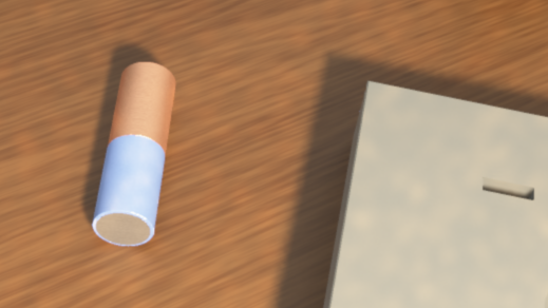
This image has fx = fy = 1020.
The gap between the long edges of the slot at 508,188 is 0.6 cm.
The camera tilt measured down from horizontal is 50°.
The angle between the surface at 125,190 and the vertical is 87°.
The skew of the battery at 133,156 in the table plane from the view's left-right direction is 87°.
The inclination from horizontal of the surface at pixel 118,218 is 89°.
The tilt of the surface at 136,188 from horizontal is 18°.
